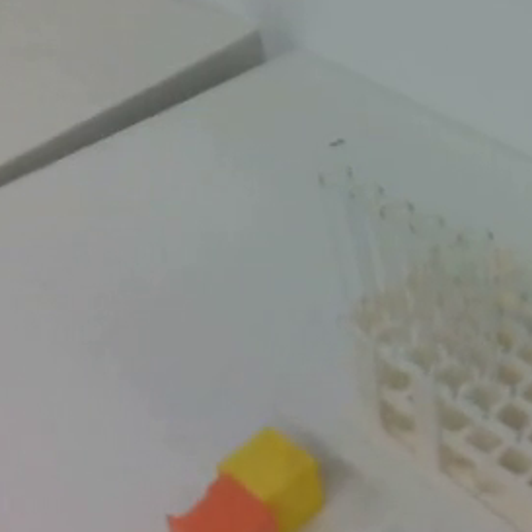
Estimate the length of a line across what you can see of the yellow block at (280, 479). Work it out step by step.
Actual span ≈ 4.3 cm
Endpoints: (247, 444), (314, 515)
Span in the image = √((314 − 247)² + (515 − 444)²) = 98 px
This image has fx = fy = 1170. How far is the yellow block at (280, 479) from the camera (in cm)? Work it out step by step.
Depth = focal length × actual span / span in the image = 1170 × 4.3 / 98 = 51.3 cm
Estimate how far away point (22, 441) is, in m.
0.571
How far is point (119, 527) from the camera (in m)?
0.524
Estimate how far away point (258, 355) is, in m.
0.608
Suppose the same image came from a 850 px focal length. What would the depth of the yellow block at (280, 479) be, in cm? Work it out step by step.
Depth = focal length × actual span / span in the image = 850 × 4.3 / 98 = 37.3 cm
